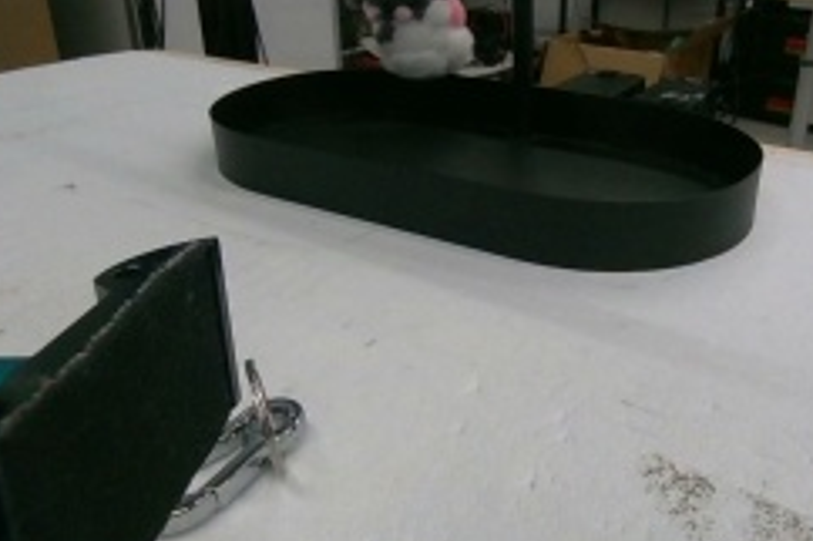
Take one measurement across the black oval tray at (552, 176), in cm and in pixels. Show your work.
Real span ≈ 25.8 cm
Edge pixels: (213, 130), (755, 205)
Apparent span = √((755 − 213)² + (205 − 130)²) = 547 px
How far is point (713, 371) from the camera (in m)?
0.23
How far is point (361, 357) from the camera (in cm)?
23.3
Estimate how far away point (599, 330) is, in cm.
25.0
